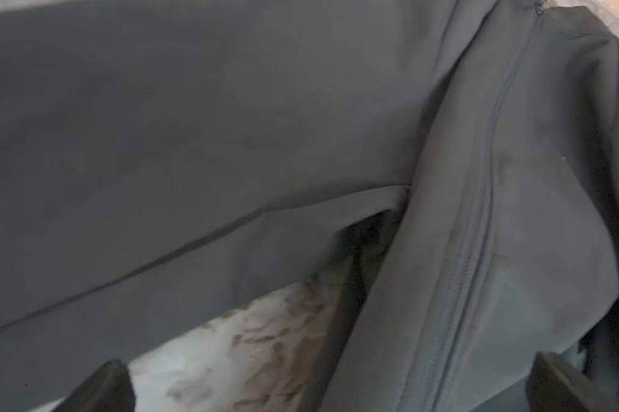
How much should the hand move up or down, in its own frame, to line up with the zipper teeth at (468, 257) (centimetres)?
down: 4.1 cm
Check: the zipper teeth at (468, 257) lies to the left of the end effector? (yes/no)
no
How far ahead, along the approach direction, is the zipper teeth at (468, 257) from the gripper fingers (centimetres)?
9.0 cm
